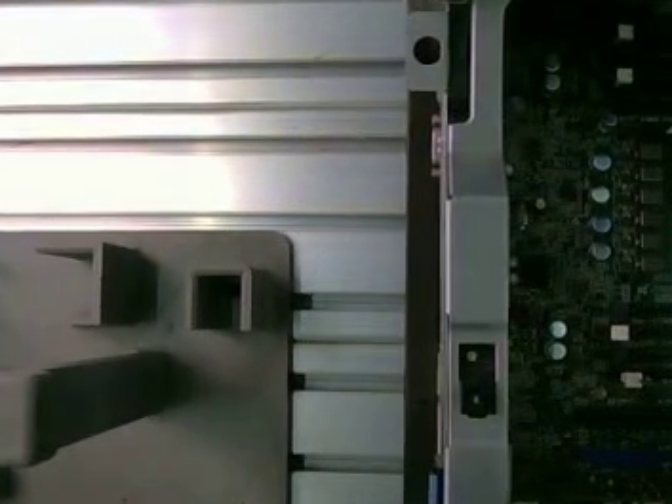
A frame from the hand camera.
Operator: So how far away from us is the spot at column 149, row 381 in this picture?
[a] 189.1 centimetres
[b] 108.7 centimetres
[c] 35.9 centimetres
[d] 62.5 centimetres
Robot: [c] 35.9 centimetres
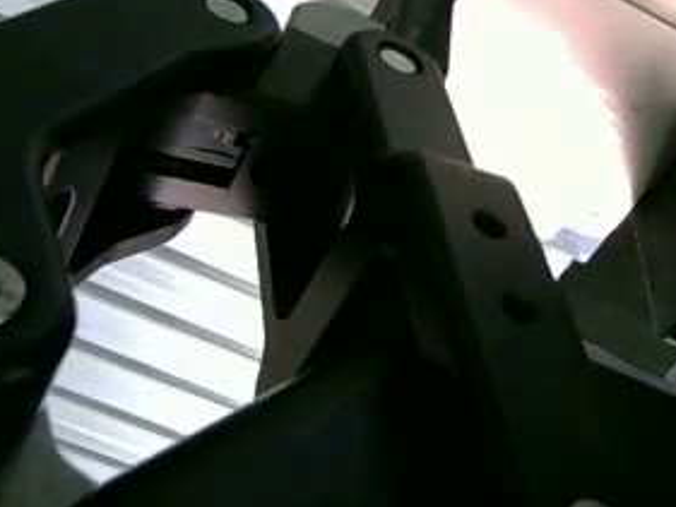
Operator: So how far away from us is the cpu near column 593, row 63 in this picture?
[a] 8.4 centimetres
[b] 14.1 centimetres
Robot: [b] 14.1 centimetres
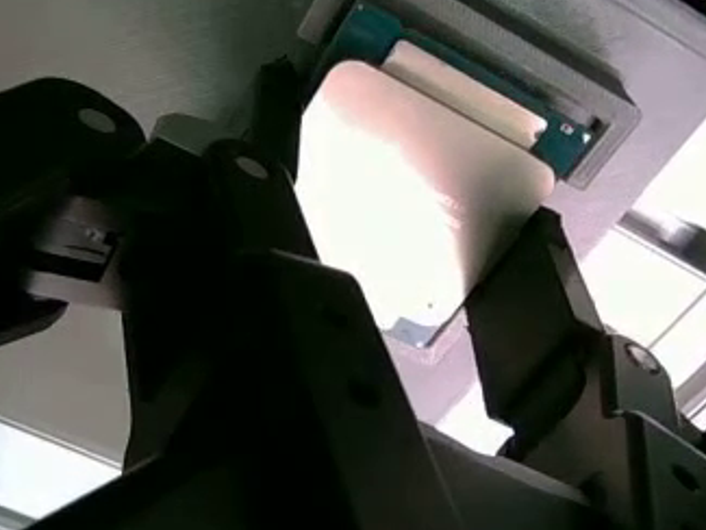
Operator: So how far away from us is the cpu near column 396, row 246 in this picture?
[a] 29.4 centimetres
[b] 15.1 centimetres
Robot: [b] 15.1 centimetres
